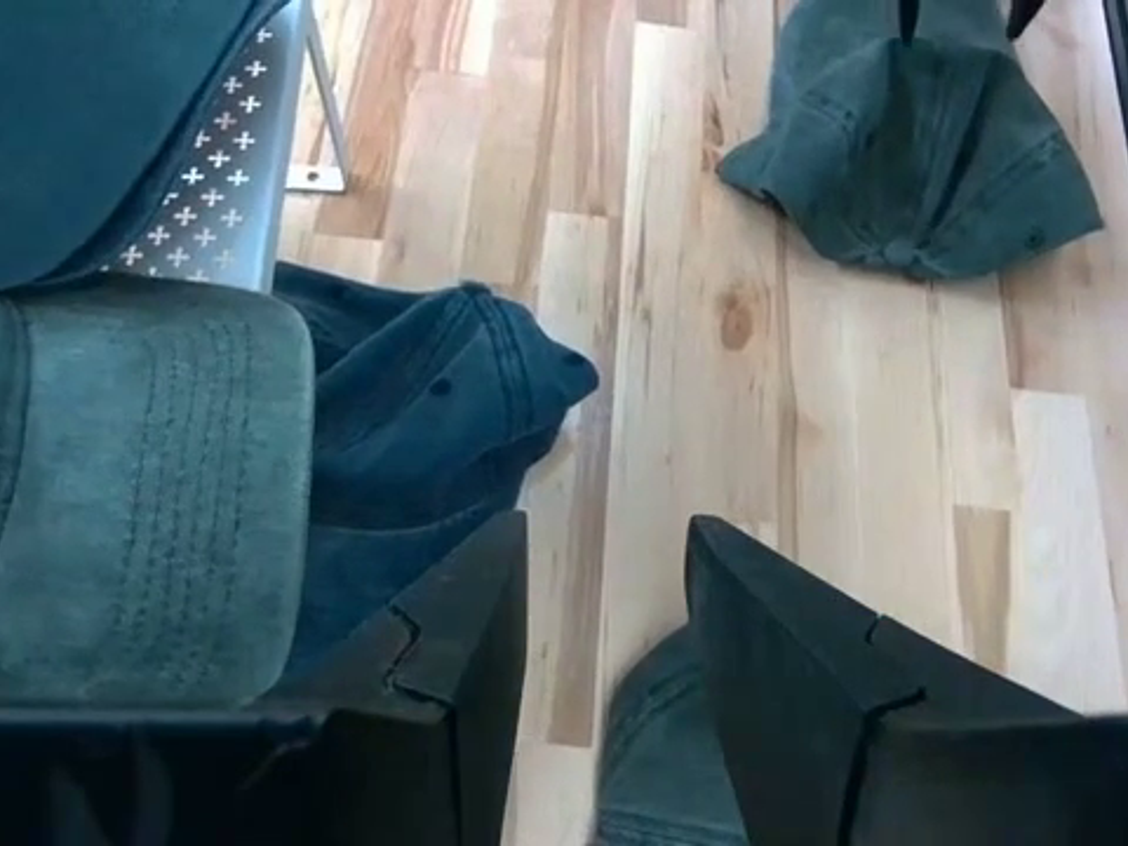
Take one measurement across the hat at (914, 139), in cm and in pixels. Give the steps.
Physical size ~ 16.2 cm
Edges: (753, 139), (1065, 139)
Size in the image = 1065 - 753 = 312 px
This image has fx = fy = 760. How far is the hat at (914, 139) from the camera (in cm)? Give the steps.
Distance from the camera = focal length * physical size / size in the image = 760 * 16.2 / 312 = 39.5 cm
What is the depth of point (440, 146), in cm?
43.8
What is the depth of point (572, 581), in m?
0.37
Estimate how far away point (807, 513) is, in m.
0.39
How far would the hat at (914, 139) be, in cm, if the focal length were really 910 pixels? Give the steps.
Distance from the camera = focal length * physical size / size in the image = 910 * 16.2 / 312 = 47.2 cm
